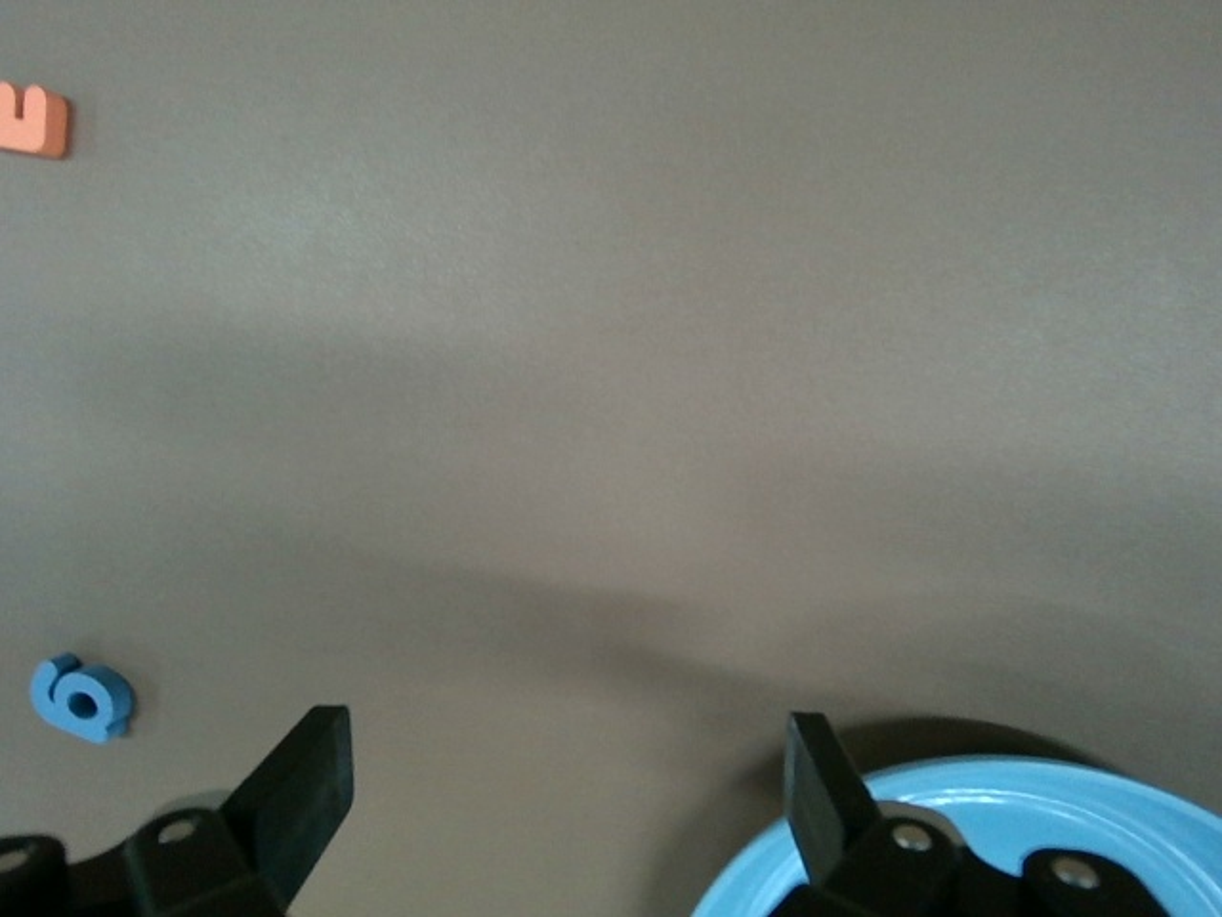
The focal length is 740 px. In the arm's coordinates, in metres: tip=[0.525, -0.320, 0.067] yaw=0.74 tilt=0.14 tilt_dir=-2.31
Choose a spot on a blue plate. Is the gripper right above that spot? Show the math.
Blue plate: at (1016, 807)
Spot straight below the gripper: (616, 638)
Error right in the picture: about 0.119 m
Error up in the picture: about -0.045 m
Picture right, in the arm's axes = (cos(yaw), sin(yaw)) = (cos(0.74), sin(0.74)) = (0.738, 0.674)
Picture up, in the arm's axes = (-sin(yaw), cos(yaw)) = (-0.674, 0.738)
Move = error right * picture right + error up * picture up = 0.119 * (0.738, 0.674) + (-0.045) * (-0.674, 0.738) = (0.118, 0.047) m
Goal = tip + move = (0.525, -0.320) + (0.118, 0.047) = (0.643, -0.273) m
Length of the move = sqrt(0.118^2 + 0.047^2) = 0.127 m
Lined up (within 0.02 m)? 0.127 >= 0.02, so no
